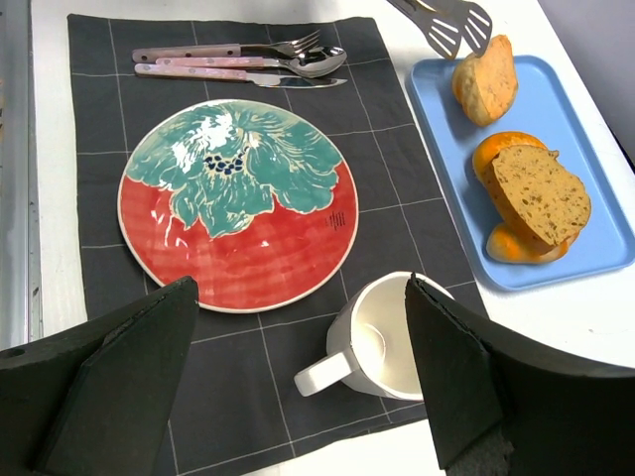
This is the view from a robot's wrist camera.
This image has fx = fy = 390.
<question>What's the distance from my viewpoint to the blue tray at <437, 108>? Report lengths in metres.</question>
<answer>about 0.479 meters</answer>
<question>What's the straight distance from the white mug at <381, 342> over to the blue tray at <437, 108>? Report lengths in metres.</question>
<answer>about 0.301 meters</answer>
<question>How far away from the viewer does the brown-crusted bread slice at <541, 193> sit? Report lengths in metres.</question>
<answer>about 0.388 meters</answer>
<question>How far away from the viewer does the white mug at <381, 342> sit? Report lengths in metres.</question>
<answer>about 0.349 meters</answer>
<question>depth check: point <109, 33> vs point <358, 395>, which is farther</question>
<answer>point <109, 33></answer>
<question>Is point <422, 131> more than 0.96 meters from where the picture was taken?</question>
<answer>no</answer>
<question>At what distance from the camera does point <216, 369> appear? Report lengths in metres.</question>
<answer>about 0.324 meters</answer>
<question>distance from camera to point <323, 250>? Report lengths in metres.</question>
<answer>about 0.365 meters</answer>
